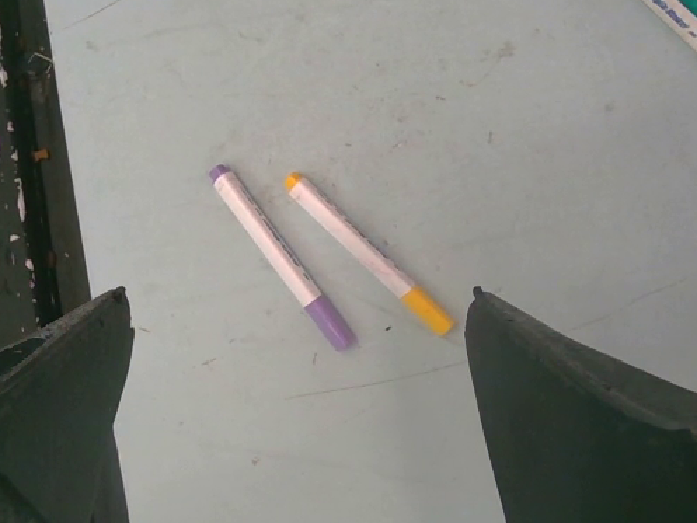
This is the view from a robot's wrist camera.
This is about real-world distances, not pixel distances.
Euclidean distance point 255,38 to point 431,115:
11 centimetres
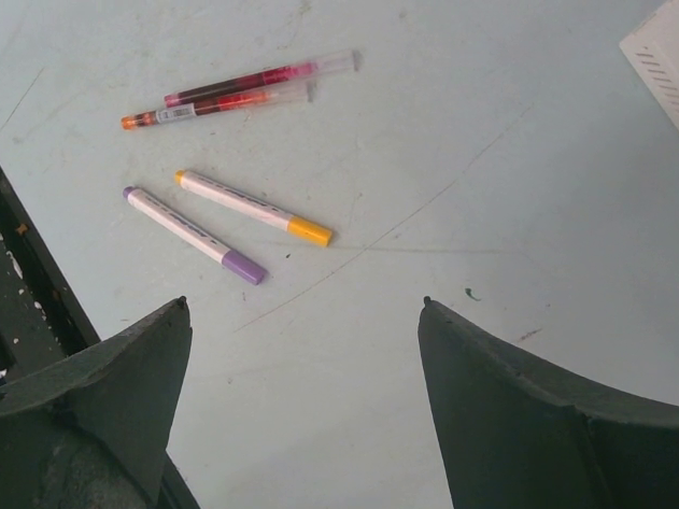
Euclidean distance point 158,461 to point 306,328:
22 centimetres
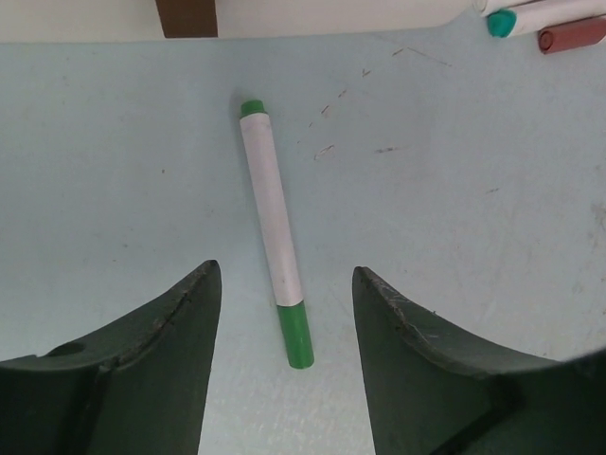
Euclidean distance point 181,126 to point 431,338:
14 centimetres
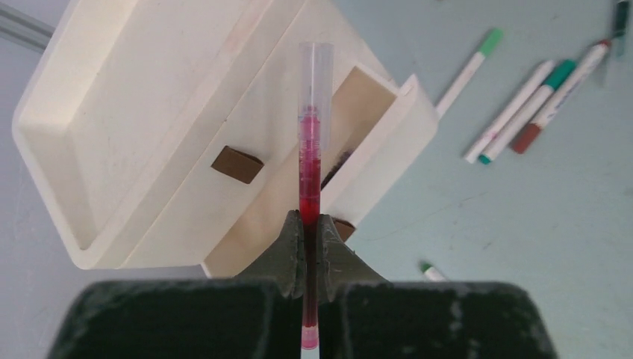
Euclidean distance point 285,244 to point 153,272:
47 centimetres
